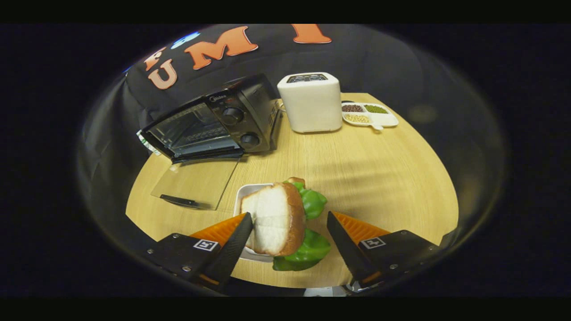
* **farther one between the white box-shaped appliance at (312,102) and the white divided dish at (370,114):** The white divided dish
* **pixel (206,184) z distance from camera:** 29 cm
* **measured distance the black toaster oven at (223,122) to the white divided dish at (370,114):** 35 cm
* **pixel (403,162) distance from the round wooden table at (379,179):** 8 cm
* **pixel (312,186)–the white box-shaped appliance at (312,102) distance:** 18 cm
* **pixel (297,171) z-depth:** 27 cm
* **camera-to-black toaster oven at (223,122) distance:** 22 cm
